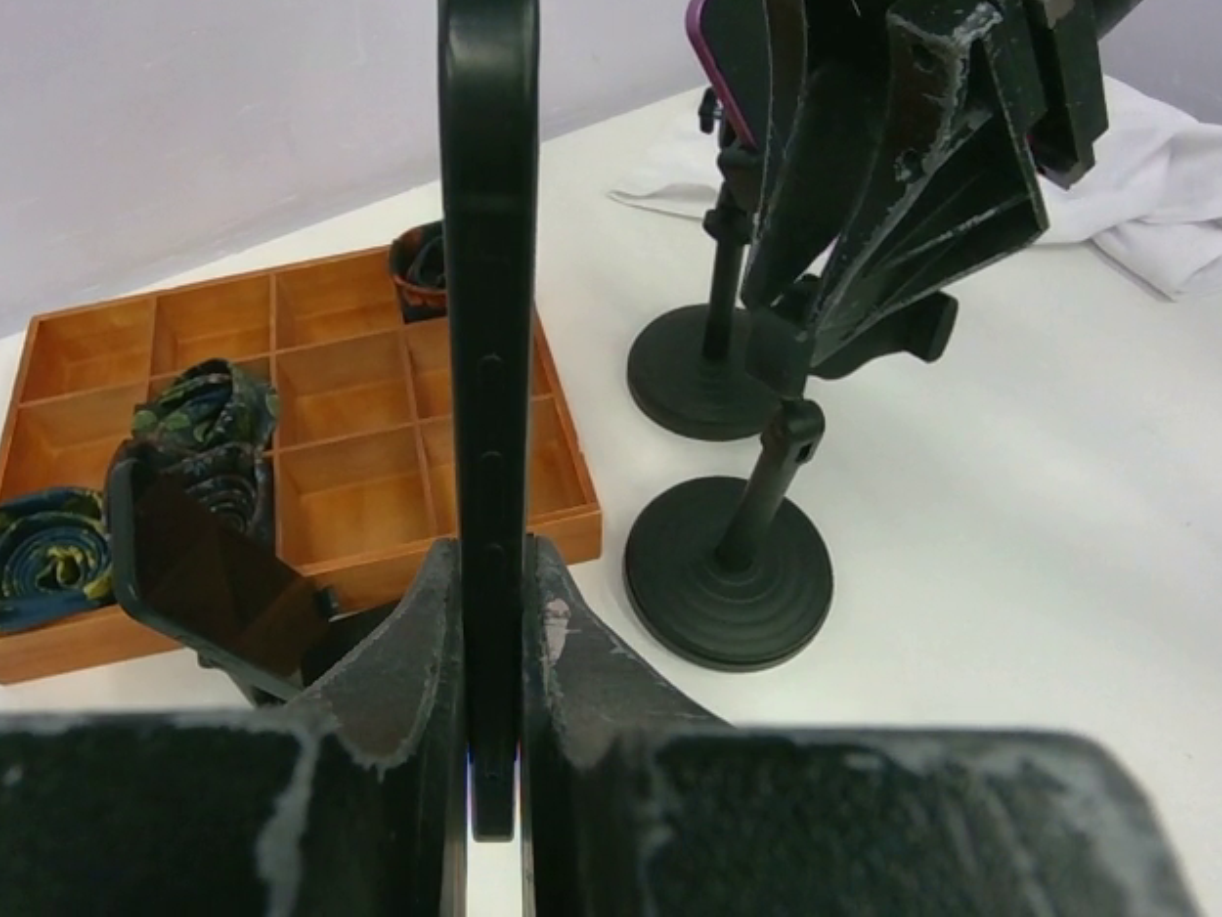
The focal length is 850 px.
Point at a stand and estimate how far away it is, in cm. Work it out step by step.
Pixel: (728, 569)
Edges: (628, 543), (817, 531)
Size in the image = √((817 - 628)² + (543 - 531)²) = 189 px
True size ≈ 10.5 cm
Distance = focal length · true size / size in the image = 850 · 10.5 / 189 = 47.2 cm
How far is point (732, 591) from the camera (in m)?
0.450
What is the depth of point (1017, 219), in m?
0.246
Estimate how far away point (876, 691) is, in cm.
42.6
